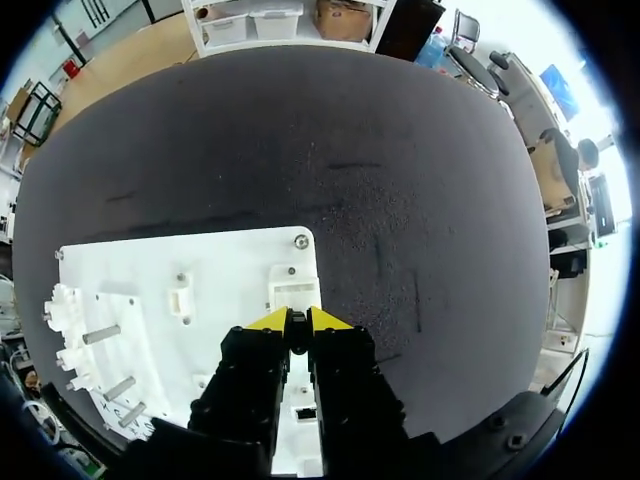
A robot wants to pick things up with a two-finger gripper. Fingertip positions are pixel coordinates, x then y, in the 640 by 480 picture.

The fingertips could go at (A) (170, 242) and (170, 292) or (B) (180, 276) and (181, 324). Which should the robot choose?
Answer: B

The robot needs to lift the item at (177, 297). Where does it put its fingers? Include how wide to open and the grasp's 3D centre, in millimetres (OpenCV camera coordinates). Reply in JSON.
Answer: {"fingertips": [[164, 299], [201, 303]], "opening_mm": 31, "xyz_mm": [-87, 47, 123]}

